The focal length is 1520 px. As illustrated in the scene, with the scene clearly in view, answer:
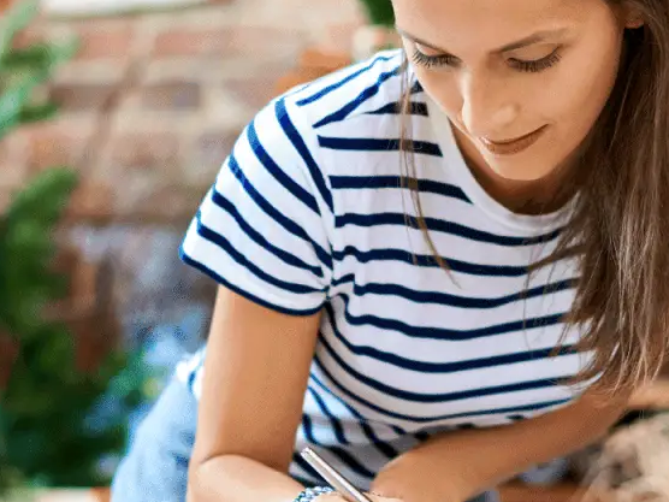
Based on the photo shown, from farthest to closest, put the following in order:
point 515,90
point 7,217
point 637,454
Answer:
point 7,217 > point 637,454 > point 515,90

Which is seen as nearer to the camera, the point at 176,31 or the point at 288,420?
the point at 288,420

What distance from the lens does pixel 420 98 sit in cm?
112

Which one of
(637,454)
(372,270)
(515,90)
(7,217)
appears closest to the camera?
(515,90)

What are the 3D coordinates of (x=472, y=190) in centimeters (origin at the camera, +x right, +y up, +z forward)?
(10, 4, 112)

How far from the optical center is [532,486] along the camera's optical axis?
1.96 meters

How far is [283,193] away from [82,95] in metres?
1.64

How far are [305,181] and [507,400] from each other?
0.85 feet

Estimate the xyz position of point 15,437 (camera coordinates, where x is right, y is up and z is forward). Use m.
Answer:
(-0.50, -0.29, 2.33)

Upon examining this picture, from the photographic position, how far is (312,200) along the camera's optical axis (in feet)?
3.51

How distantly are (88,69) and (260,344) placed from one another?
166 centimetres

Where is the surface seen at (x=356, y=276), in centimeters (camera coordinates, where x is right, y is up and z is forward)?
(2, -2, 111)

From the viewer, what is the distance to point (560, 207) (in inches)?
44.6

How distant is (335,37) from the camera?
8.27ft

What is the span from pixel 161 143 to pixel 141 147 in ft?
0.12

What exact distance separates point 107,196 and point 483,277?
157cm

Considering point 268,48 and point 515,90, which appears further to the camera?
point 268,48

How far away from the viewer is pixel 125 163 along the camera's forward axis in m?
2.61

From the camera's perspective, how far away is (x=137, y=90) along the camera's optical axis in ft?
8.57

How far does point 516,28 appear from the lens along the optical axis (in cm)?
91

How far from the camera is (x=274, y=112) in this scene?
1.09 metres

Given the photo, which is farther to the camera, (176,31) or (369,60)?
(176,31)

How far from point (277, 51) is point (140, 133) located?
282 mm
